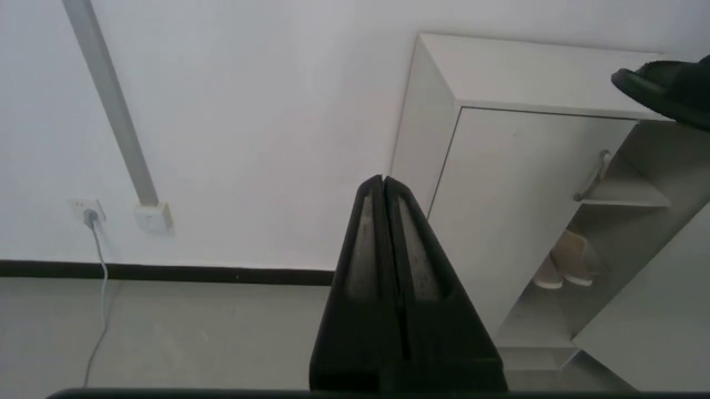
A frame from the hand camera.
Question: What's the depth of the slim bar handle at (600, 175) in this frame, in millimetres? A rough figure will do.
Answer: 540

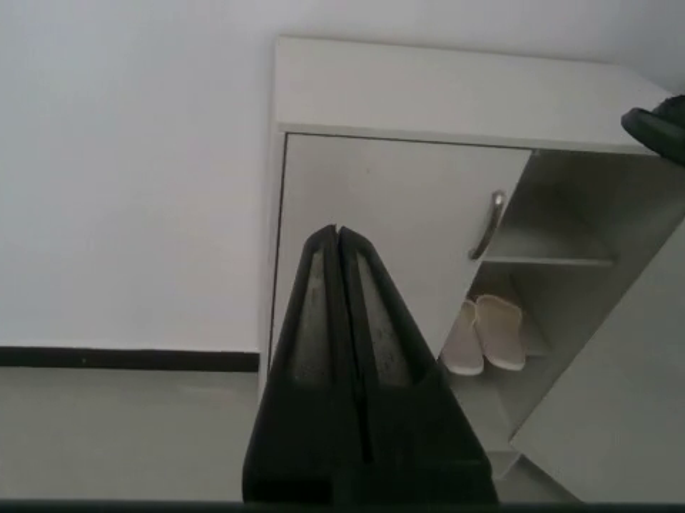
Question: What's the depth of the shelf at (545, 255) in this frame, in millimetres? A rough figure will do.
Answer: 734

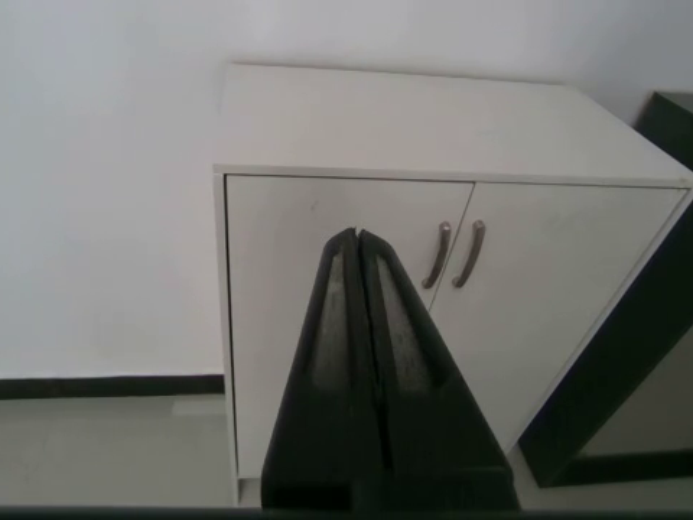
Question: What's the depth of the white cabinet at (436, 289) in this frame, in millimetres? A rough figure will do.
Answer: 595

